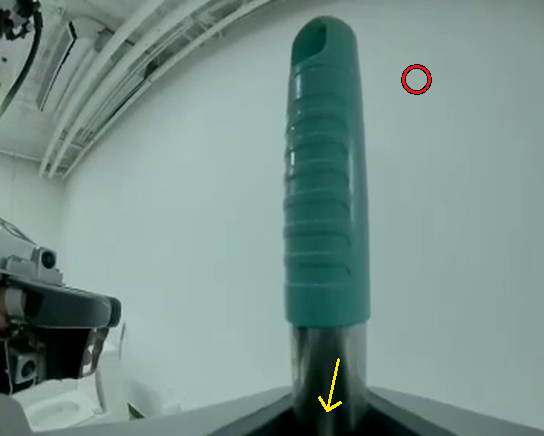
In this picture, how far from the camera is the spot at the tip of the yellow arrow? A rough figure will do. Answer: roughly 7 centimetres
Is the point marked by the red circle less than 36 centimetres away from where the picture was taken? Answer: no
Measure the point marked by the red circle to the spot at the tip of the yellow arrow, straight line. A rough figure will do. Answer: roughly 93 centimetres
